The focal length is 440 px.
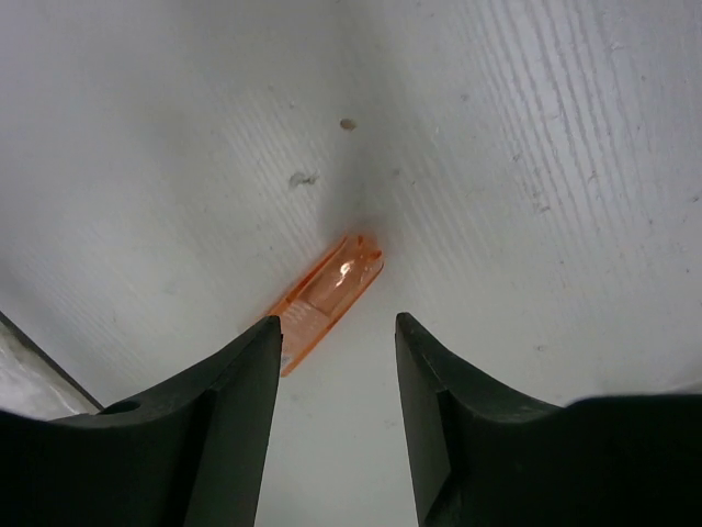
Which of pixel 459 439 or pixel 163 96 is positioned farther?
pixel 163 96

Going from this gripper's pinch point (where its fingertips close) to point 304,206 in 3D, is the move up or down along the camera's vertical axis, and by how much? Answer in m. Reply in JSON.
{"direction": "up", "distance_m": 0.043}

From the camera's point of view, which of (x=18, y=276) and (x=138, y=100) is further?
(x=18, y=276)

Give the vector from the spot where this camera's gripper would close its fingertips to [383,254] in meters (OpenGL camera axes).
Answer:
(0.017, 0.024, -0.026)

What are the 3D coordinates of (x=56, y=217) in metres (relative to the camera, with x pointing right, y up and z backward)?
(-0.130, 0.021, -0.188)

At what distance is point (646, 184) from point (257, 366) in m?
0.145

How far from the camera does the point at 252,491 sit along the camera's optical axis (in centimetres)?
10.7

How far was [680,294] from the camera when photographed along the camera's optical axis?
6.78 inches

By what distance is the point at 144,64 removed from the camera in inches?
5.92

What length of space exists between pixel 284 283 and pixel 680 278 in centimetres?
16.1

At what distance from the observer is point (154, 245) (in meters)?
0.190

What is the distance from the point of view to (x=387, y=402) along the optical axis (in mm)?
224

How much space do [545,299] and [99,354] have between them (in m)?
0.226

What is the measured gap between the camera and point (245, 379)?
0.330 ft

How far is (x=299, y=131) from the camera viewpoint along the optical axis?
156mm

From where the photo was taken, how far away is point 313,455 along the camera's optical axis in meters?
0.255

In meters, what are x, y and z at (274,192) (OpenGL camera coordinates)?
(-0.031, 0.029, -0.170)

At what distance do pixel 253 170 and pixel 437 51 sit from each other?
0.255ft

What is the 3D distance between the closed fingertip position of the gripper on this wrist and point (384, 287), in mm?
44

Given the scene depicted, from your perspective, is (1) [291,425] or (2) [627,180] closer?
(2) [627,180]

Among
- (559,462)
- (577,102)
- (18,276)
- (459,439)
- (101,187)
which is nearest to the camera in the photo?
(559,462)

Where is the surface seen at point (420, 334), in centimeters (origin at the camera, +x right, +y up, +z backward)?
(1.9, -1.9, -11.9)

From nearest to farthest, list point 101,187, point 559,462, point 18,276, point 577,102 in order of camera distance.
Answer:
1. point 559,462
2. point 577,102
3. point 101,187
4. point 18,276

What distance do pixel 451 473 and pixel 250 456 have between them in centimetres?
5.8

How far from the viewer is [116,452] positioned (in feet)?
0.158

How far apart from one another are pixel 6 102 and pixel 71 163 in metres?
0.030

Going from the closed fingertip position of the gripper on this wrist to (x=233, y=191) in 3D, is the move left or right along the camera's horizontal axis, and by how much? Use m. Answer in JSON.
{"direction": "left", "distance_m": 0.043}
